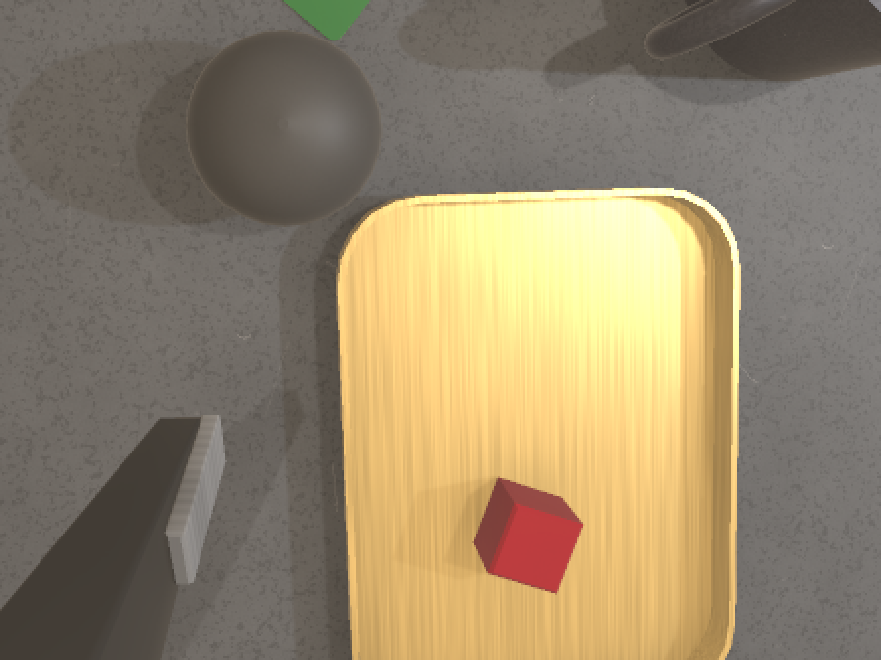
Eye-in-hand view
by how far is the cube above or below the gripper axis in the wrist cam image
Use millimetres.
133 millimeters down
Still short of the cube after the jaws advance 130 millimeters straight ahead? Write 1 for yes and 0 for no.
0
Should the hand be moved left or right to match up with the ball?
Left
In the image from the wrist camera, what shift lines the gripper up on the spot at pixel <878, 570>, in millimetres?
160 millimeters right and 184 millimeters down
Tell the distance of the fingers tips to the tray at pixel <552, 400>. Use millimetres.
About 182 millimeters
